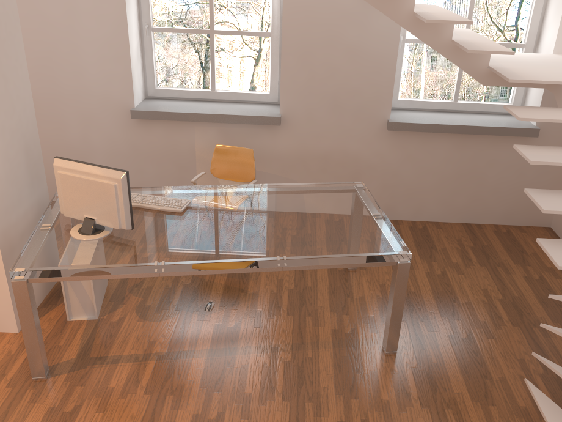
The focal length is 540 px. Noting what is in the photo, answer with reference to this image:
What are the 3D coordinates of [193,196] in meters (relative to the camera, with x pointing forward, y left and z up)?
(3.83, 0.61, 0.11)

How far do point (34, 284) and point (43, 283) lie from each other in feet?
0.45

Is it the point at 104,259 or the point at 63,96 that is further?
the point at 63,96

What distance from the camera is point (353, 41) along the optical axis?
4.55m

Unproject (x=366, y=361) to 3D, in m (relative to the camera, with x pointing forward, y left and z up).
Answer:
(3.45, -0.54, -0.96)

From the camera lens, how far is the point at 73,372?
3.30 m

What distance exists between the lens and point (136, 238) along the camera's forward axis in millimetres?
3263

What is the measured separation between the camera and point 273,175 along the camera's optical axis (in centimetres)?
511

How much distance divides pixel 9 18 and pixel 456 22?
2.75 metres

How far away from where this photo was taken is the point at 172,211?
141 inches

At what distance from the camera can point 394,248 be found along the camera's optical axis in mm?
3254

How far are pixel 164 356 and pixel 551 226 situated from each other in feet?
12.7

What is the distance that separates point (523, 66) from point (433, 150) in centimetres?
119

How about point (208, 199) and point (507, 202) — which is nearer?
point (208, 199)

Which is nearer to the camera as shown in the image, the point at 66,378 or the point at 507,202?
the point at 66,378

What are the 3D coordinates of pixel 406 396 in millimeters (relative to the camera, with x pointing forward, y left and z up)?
(3188, -739, -1090)

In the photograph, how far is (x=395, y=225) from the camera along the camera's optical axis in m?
5.15

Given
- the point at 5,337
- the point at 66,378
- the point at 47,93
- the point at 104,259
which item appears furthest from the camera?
the point at 47,93

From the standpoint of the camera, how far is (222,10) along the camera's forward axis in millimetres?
6475

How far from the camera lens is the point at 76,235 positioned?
3.25 m

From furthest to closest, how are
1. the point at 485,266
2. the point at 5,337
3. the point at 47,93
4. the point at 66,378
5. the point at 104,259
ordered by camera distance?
the point at 47,93
the point at 485,266
the point at 5,337
the point at 66,378
the point at 104,259

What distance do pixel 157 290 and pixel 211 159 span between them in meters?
1.48

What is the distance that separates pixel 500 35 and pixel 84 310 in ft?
18.3
